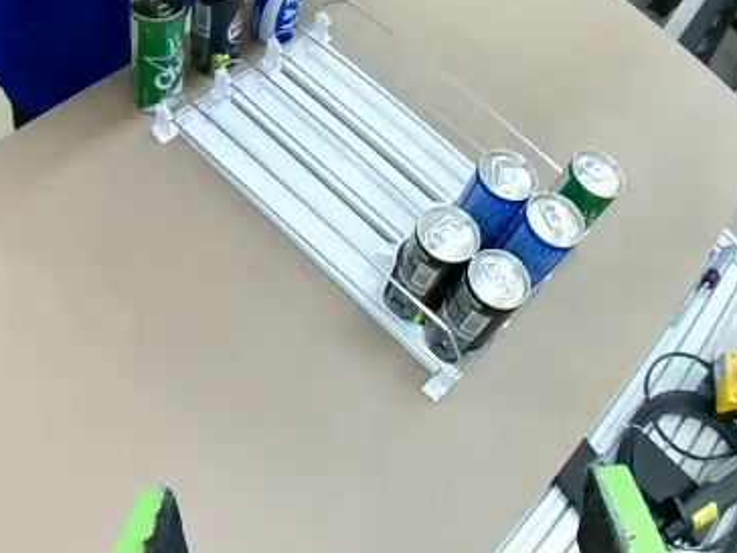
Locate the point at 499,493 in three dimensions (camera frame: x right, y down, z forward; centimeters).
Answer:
(11.5, 18.7, 61.3)

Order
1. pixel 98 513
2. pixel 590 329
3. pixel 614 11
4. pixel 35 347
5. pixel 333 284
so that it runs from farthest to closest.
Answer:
pixel 614 11, pixel 590 329, pixel 333 284, pixel 35 347, pixel 98 513

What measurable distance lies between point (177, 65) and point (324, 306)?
0.273m

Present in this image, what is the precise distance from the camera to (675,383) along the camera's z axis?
89.1 cm

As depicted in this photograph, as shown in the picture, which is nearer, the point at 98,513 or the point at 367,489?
the point at 98,513

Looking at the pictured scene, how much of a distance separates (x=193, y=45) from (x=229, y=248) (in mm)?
242

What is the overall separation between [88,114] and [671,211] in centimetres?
66.3

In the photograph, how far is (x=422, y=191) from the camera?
73.8 centimetres

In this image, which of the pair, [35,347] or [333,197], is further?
[333,197]

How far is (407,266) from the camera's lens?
59.7cm

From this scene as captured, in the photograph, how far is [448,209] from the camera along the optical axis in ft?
1.911

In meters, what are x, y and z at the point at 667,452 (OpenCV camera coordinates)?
(0.370, 0.214, 0.837)

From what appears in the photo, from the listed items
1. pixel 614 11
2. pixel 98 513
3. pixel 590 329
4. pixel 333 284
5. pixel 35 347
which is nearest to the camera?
pixel 98 513

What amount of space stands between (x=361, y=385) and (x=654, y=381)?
0.453 meters

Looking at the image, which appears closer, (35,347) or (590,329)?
(35,347)

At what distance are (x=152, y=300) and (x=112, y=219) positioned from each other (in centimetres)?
9.1

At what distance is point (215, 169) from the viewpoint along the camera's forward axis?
69.6cm

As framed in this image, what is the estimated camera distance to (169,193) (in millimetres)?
671

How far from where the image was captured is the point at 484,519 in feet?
1.963

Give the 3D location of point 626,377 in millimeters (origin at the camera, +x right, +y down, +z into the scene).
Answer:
(259, 100, 701)

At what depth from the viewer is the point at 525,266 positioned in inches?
24.25

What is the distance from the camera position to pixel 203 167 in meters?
0.694

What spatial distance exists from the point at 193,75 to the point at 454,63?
1.014 ft
